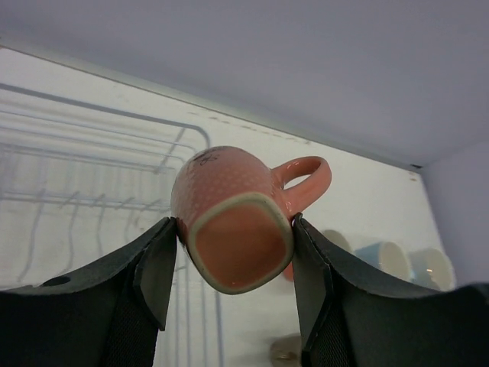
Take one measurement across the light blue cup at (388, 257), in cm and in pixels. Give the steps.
Actual span ≈ 8.5 cm
Opposite edges: (367, 246), (410, 268)
Apparent span = √((410 − 367)² + (268 − 246)²) = 48 px
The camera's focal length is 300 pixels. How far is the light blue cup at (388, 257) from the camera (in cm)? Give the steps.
Distance from the camera = focal length × actual span / apparent span = 300 × 8.5 / 48 = 53.1 cm
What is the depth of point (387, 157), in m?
0.842
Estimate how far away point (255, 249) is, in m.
0.125
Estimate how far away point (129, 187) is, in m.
0.429
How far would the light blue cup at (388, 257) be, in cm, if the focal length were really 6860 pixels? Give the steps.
Distance from the camera = focal length × actual span / apparent span = 6860 × 8.5 / 48 = 1214.8 cm
